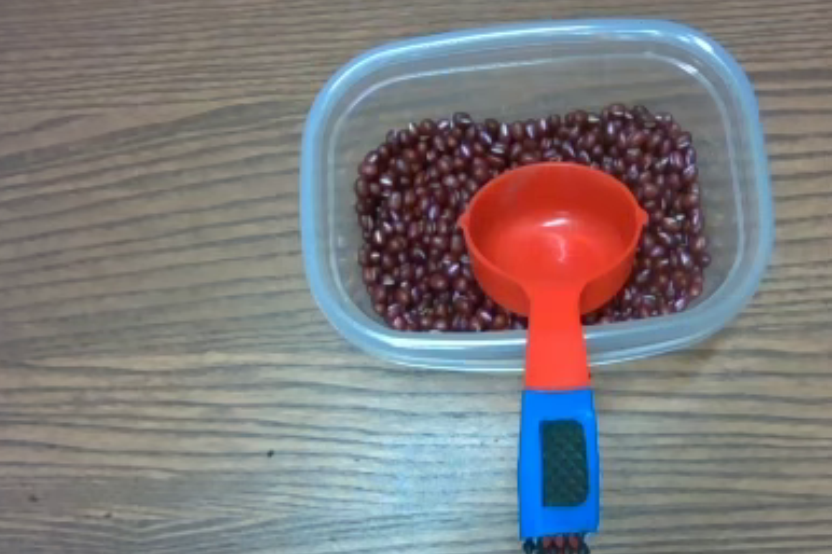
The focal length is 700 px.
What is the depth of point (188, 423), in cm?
30.7
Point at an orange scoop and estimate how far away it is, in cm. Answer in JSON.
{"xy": [552, 220], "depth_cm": 28.4}
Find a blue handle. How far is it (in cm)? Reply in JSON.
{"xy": [557, 466], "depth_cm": 20.0}
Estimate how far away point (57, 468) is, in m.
0.308
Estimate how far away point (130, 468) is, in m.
0.306
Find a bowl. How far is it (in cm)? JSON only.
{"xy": [533, 70], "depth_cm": 25.5}
